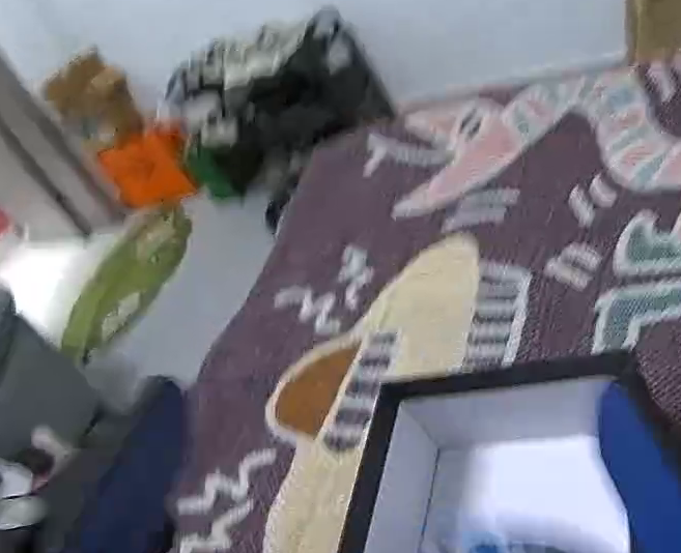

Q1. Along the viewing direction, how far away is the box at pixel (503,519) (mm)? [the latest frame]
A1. 250

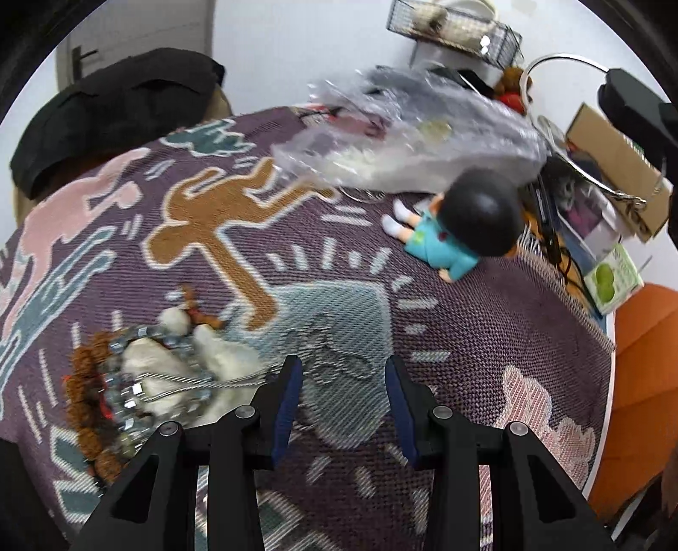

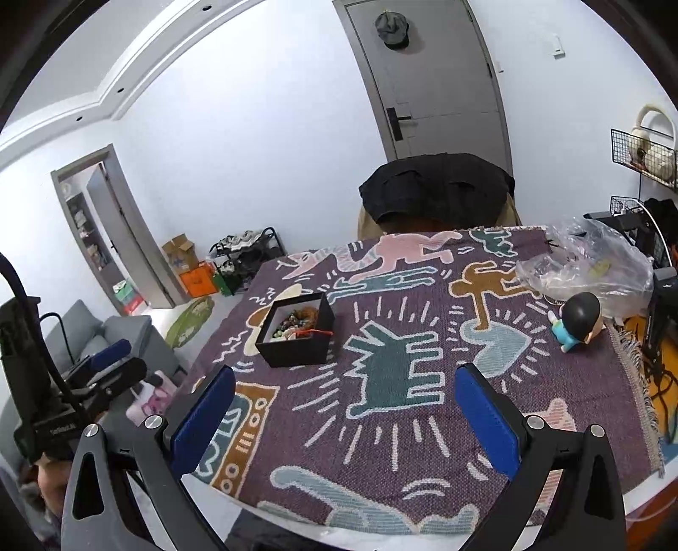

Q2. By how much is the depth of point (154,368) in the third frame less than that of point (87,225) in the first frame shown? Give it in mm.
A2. 1572

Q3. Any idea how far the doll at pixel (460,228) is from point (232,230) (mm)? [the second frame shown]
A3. 165

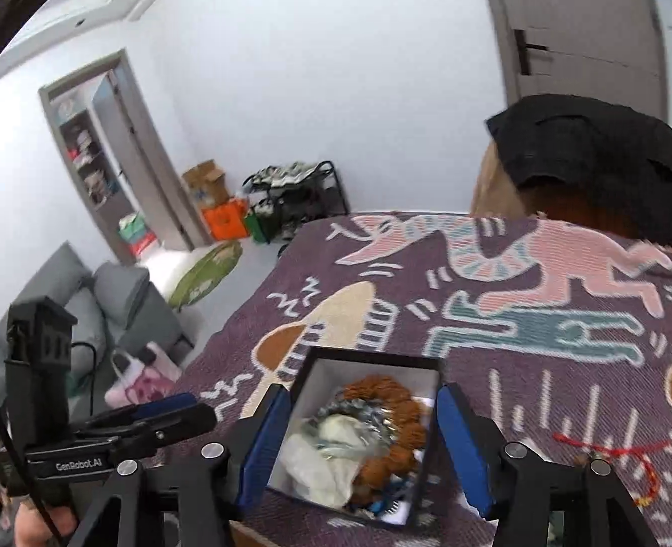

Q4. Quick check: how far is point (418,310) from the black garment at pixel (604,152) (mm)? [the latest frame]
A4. 461

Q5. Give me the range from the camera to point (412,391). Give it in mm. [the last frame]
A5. 201

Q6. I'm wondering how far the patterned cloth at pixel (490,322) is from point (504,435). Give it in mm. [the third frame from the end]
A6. 129

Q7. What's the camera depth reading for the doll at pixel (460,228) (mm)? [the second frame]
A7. 153

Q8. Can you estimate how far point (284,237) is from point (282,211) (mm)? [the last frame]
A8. 211

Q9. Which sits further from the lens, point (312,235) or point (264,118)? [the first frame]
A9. point (264,118)

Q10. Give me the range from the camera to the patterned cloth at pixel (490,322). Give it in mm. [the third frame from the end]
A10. 173

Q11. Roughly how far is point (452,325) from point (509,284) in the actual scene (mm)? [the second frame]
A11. 89

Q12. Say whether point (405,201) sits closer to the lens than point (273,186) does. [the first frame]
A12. Yes.

